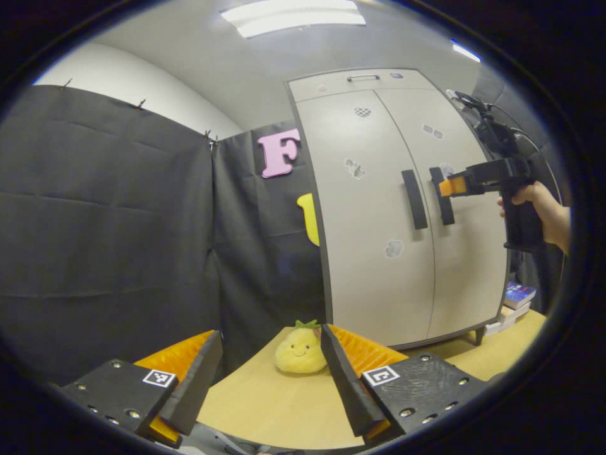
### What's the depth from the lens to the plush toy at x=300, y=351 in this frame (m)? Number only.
0.548

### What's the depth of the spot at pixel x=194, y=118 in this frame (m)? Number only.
1.479

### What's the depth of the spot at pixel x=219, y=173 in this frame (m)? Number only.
1.209

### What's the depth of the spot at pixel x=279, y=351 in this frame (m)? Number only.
0.567

